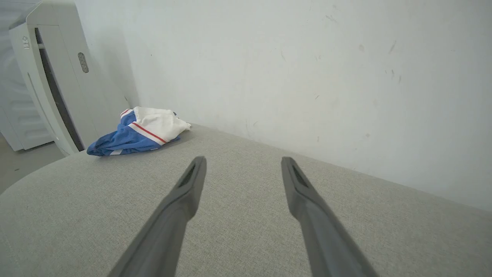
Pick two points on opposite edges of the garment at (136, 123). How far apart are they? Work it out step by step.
Actual size: about 10.9 cm
Edges: (134, 107), (140, 151)
Size in the image = sqrt((140 - 134)^2 + (151 - 107)^2) = 44 px
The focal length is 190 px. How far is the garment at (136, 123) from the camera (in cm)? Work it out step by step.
Depth = focal length * actual size / size in the image = 190 * 10.9 / 44 = 47.1 cm
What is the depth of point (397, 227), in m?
0.256
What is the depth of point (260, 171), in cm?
37.5
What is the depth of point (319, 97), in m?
0.526
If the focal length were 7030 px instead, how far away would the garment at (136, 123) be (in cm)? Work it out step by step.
Depth = focal length * actual size / size in the image = 7030 * 10.9 / 44 = 1741.5 cm
